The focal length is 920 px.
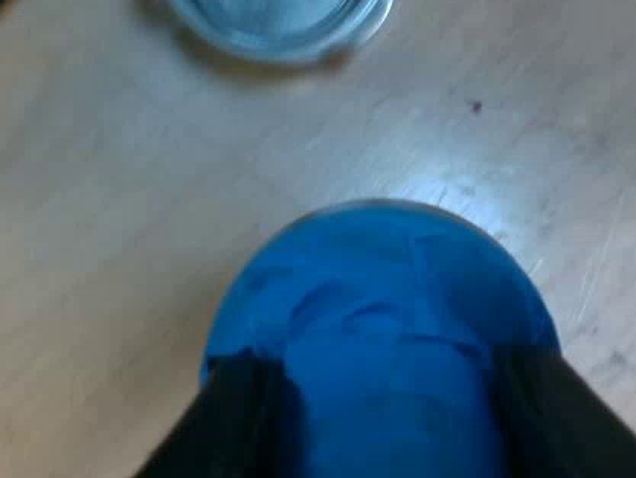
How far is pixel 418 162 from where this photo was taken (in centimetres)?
26.4

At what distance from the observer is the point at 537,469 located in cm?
9.5

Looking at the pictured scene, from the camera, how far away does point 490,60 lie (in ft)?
0.873

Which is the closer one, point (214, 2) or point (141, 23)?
point (214, 2)

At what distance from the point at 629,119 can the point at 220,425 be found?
204 mm

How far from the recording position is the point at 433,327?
0.372 ft

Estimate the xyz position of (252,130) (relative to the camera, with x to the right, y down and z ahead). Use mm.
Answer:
(-19, -31, 263)

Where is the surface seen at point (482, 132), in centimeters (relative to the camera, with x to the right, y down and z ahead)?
(4.8, -3.1, 26.5)

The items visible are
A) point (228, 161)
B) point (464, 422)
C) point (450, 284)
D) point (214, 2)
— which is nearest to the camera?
point (464, 422)

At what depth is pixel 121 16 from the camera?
0.264m

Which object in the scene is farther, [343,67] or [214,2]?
[343,67]

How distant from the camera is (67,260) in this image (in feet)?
0.854

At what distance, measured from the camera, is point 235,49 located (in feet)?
0.758

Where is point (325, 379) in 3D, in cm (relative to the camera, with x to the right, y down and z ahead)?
(0.1, 1.6, 10.7)

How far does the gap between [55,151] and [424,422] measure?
0.190 m

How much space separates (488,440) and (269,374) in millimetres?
27

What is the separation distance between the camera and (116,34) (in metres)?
0.264

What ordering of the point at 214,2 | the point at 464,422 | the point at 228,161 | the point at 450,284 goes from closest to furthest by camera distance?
the point at 464,422, the point at 450,284, the point at 214,2, the point at 228,161

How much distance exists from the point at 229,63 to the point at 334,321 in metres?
0.163

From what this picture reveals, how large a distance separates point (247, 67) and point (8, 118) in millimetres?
68

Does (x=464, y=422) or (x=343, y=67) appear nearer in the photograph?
(x=464, y=422)

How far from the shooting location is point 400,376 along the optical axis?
104 mm

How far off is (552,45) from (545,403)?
0.189 meters
